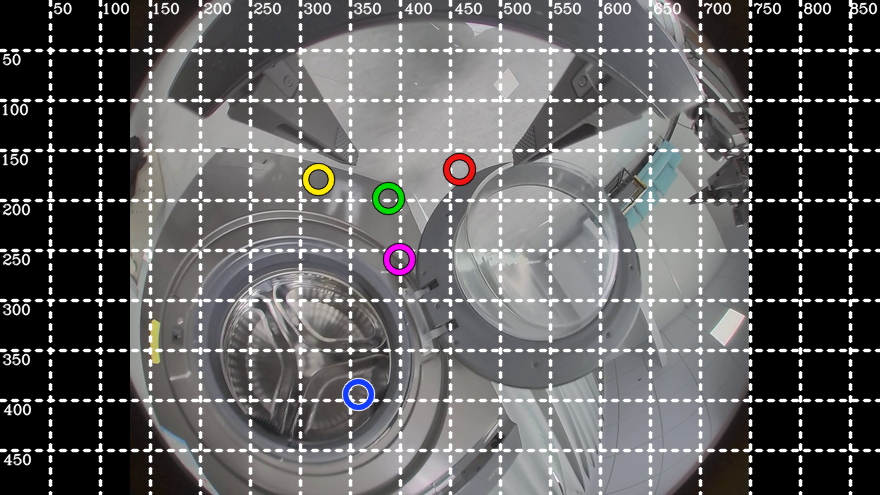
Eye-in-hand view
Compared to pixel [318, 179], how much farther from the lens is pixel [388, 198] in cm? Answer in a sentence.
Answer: Relative to the camera, pixel [388, 198] is deeper than pixel [318, 179] by 14.0 cm.
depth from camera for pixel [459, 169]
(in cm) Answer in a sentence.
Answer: The z-distance from the camera to pixel [459, 169] is 64.5 cm.
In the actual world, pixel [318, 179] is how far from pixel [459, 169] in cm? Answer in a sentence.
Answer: A straight line from pixel [318, 179] to pixel [459, 169] would be 51.3 cm long.
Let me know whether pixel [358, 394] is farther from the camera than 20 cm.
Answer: Yep
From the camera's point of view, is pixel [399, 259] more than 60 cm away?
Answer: Nope
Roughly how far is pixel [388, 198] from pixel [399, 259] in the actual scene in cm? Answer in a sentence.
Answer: Measured in 3D, the distance from pixel [388, 198] to pixel [399, 259] is 23.4 cm.
